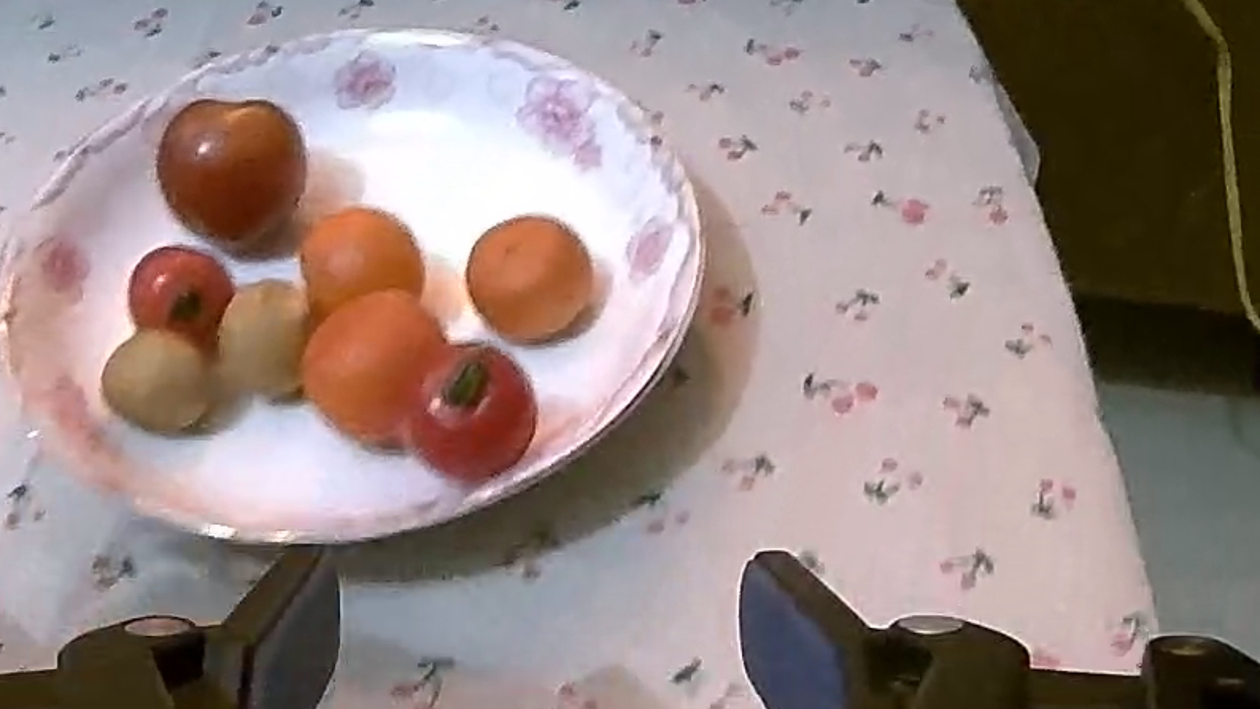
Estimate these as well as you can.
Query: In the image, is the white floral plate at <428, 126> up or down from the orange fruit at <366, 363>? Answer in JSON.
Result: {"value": "up"}
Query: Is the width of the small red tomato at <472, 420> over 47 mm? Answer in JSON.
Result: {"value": false}
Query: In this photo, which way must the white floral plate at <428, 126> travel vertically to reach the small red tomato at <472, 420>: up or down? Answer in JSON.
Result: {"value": "down"}
